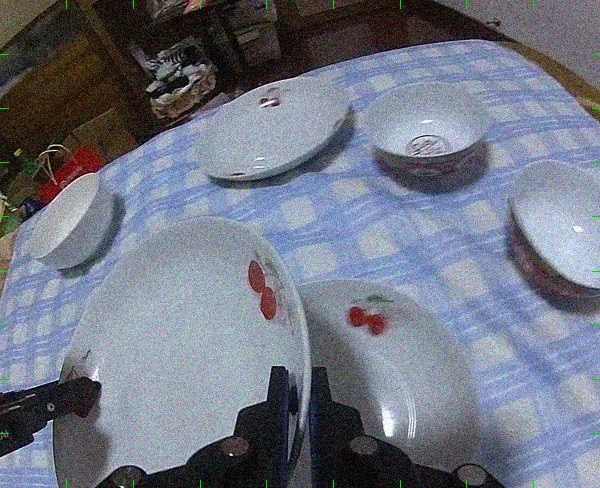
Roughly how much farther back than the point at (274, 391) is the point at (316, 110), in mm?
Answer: 316 mm.
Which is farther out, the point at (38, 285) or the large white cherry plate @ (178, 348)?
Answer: The point at (38, 285).
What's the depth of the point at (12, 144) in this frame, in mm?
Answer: 1163 mm.
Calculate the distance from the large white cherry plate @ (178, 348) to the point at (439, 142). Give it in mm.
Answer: 292 mm.
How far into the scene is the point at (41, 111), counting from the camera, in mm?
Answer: 1141 mm.
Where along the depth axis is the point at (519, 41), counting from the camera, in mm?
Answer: 1098 mm.
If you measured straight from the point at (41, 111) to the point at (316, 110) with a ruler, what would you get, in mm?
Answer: 1419 mm.
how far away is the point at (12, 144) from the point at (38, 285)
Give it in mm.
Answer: 1337 mm.
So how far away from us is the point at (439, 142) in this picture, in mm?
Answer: 316 mm.
